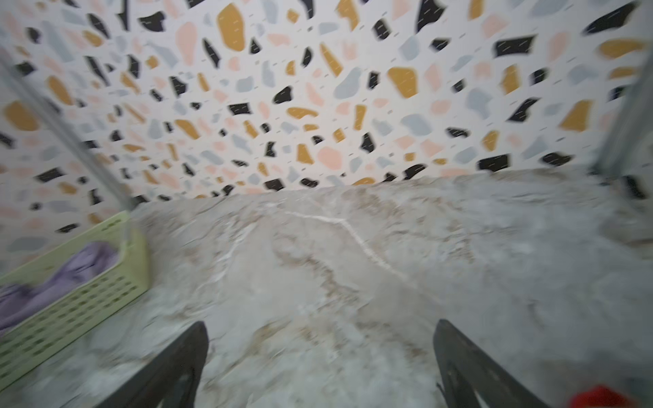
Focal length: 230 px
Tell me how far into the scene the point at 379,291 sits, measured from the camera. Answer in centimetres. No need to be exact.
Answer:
32 centimetres.
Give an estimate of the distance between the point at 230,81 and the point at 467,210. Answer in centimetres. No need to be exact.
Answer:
51 centimetres.
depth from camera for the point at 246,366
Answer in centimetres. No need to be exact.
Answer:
30 centimetres.
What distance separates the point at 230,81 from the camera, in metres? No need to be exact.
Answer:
0.47 metres.
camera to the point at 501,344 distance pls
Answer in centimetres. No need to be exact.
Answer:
25 centimetres.
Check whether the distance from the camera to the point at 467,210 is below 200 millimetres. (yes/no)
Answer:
No.
